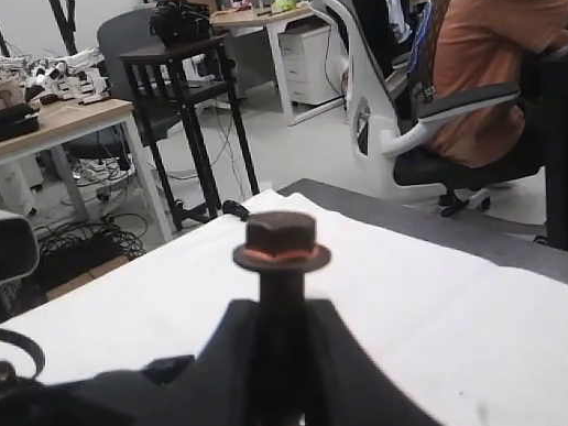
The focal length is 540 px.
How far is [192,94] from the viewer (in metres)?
2.152

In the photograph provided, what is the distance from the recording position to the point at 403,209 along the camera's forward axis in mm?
738

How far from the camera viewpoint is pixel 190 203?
2610mm

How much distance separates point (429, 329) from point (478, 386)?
7.9 centimetres

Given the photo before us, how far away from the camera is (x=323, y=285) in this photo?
2.007 feet

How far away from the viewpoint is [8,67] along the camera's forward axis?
7.283 feet

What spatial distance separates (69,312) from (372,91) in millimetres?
1106

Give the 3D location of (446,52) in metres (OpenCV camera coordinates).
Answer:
(0.427, -0.423, 1.413)

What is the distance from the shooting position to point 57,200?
312.5cm

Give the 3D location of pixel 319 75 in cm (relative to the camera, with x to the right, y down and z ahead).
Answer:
(24.2, -93.0, 360.9)

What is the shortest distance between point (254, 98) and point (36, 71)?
238.7 cm

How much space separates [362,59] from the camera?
1462 mm

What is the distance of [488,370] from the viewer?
456mm

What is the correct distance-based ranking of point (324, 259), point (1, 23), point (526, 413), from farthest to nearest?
point (1, 23), point (526, 413), point (324, 259)

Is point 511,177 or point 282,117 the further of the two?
point 282,117

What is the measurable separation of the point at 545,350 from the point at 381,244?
9.37 inches

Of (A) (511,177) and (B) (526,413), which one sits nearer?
(B) (526,413)

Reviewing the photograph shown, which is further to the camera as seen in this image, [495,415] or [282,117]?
[282,117]

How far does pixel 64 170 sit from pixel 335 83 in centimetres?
183.1

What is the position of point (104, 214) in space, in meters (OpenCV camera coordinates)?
(-0.923, 0.005, 2.768)

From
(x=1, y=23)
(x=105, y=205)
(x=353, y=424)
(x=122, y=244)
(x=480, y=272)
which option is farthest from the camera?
(x=1, y=23)

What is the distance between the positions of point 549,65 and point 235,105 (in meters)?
1.340

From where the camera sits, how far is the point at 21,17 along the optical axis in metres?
3.366
